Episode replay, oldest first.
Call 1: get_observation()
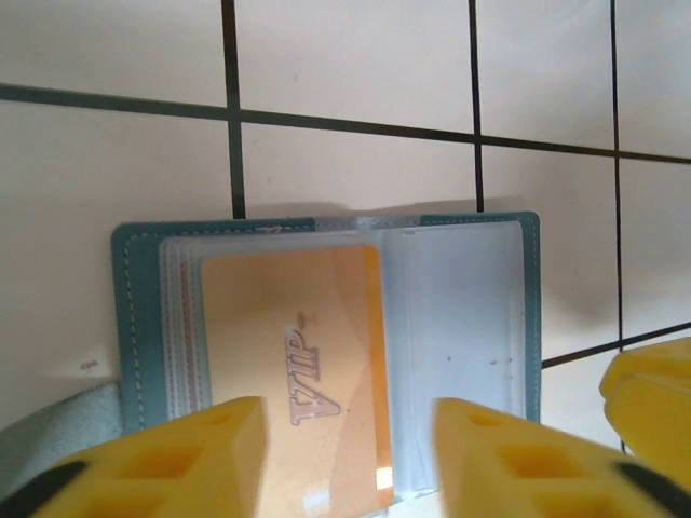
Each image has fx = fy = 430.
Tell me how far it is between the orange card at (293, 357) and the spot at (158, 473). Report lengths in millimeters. 59 mm
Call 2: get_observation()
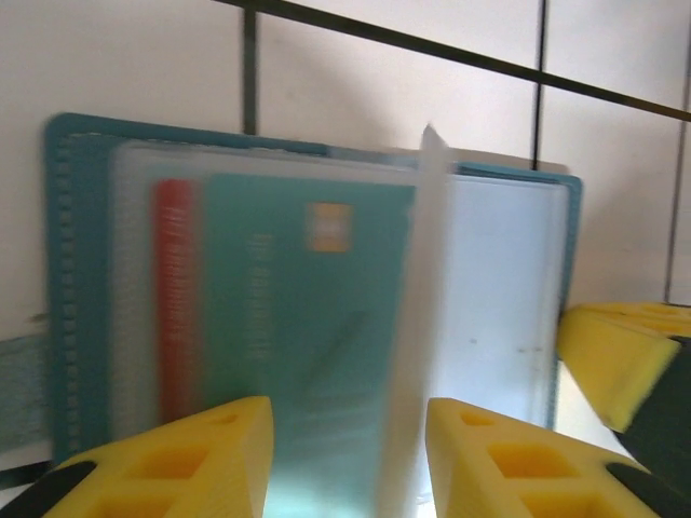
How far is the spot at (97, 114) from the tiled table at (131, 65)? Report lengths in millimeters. 12 mm
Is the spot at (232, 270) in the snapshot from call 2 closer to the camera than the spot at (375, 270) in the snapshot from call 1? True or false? true
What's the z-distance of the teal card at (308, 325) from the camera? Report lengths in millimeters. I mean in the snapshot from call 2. 100 mm
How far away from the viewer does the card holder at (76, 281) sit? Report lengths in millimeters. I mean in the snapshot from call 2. 79 mm
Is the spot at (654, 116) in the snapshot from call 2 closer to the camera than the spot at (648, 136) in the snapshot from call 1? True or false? true
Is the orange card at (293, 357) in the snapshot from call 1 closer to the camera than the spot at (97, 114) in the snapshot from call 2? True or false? false
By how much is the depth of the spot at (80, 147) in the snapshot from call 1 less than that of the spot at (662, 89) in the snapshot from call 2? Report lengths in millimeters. 71 mm
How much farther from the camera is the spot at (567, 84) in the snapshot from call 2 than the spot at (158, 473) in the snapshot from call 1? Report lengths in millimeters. 77 mm
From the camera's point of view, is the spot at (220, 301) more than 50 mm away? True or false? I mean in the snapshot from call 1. true
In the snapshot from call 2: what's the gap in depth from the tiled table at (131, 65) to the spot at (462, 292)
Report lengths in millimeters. 40 mm
